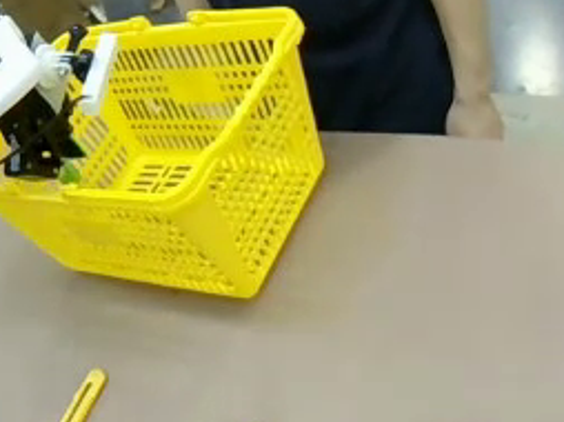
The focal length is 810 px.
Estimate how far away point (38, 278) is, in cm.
98.0
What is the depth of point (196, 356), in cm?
78.4
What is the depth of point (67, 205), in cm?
73.0
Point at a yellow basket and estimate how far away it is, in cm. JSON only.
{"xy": [203, 163], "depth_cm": 64.9}
